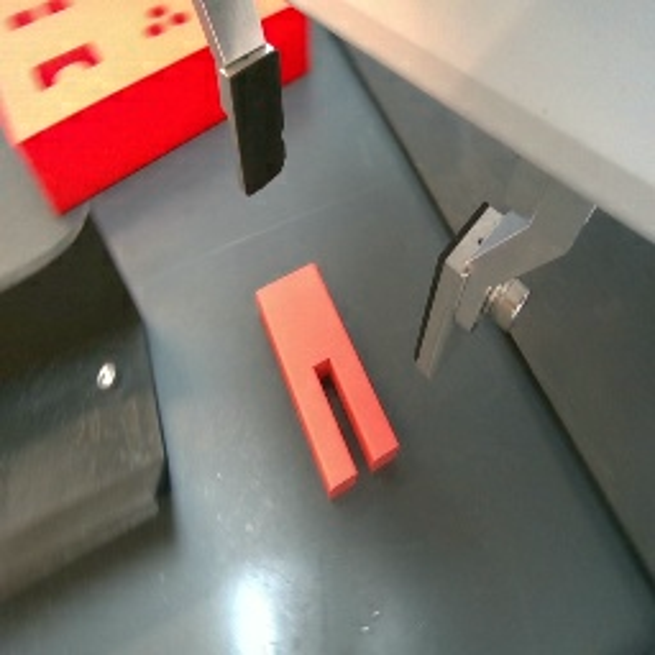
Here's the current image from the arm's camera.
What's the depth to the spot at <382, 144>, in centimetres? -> 32.2
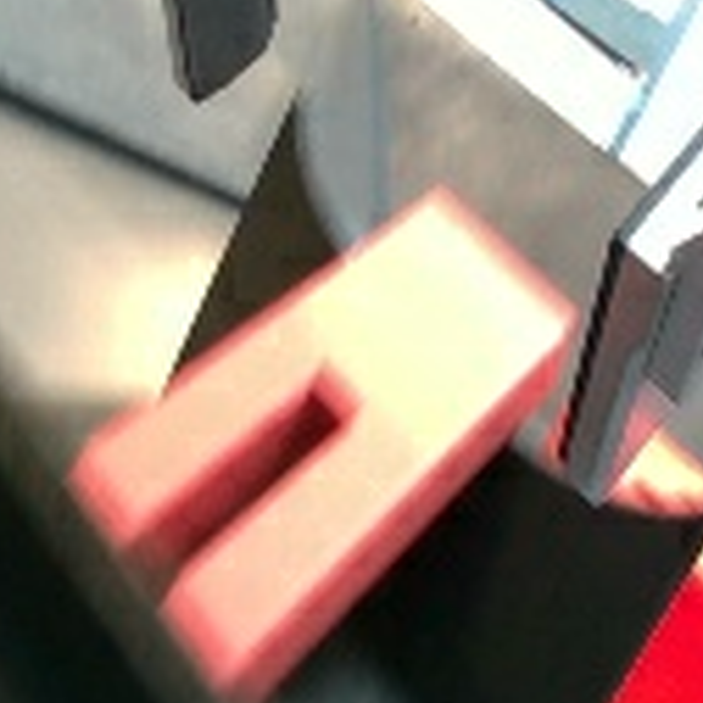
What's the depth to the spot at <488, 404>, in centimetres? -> 16.4
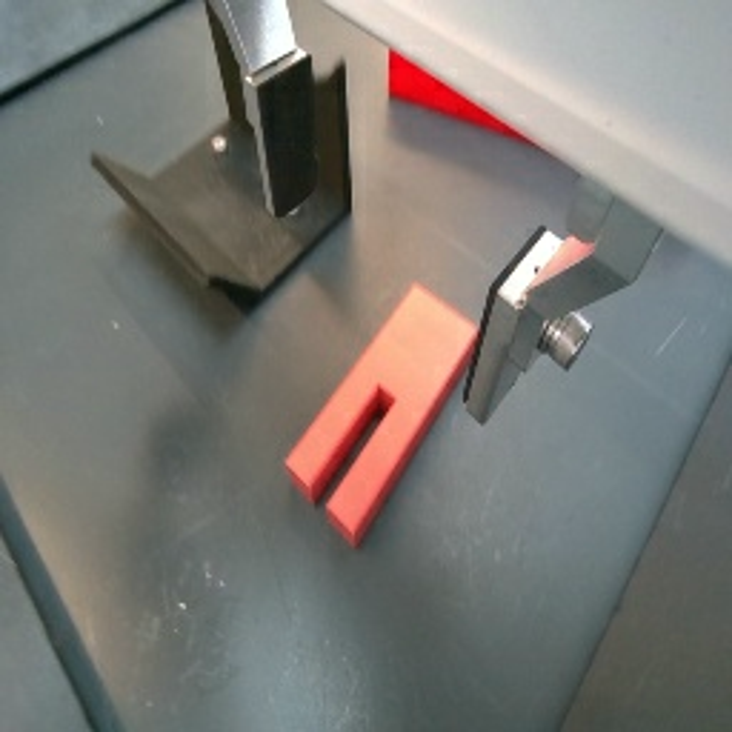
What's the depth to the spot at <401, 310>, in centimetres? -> 23.3
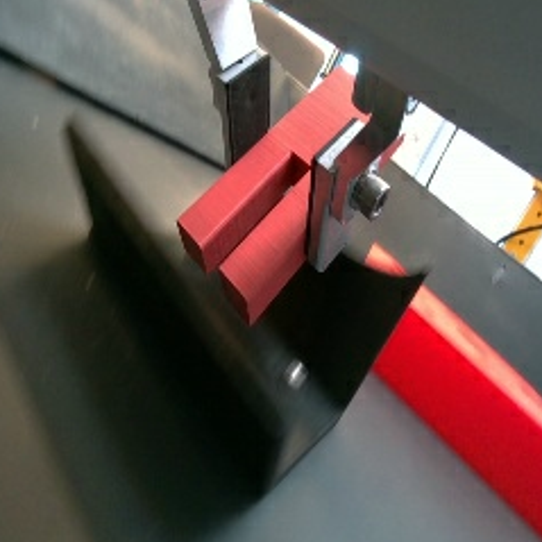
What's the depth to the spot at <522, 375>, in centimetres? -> 48.9
